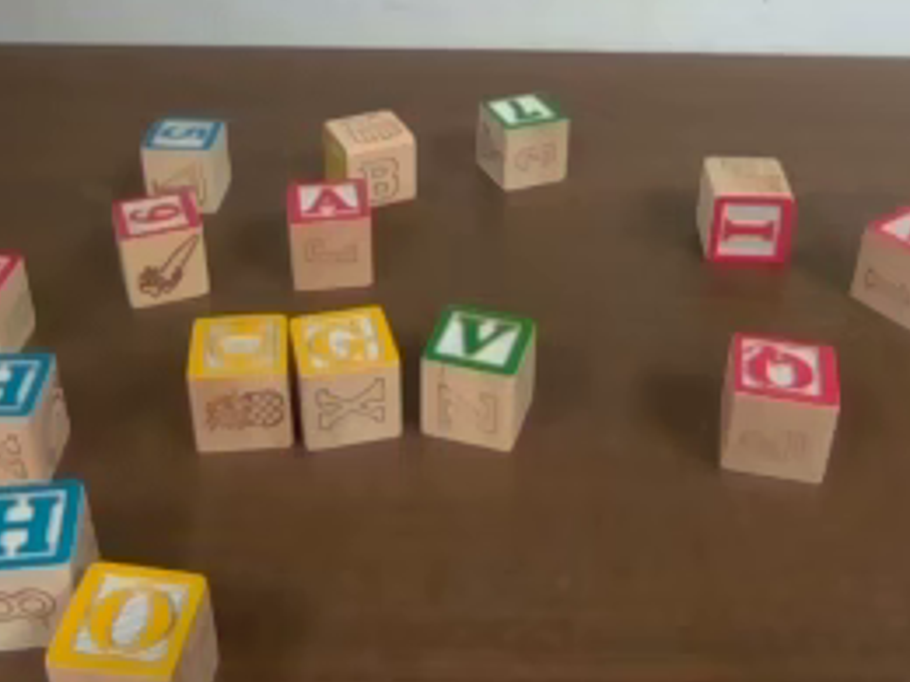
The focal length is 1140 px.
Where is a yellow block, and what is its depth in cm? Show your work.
Pixel: (131, 613)
Edges: (63, 612), (192, 628)
Span in the image = √((192 − 63)² + (628 − 612)²) = 130 px
Actual span ≈ 3.1 cm
Distance from the camera = focal length × actual span / span in the image = 1140 × 3.1 / 130 = 27.2 cm
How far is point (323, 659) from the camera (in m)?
0.290
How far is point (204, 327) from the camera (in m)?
0.363
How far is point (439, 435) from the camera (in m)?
0.363
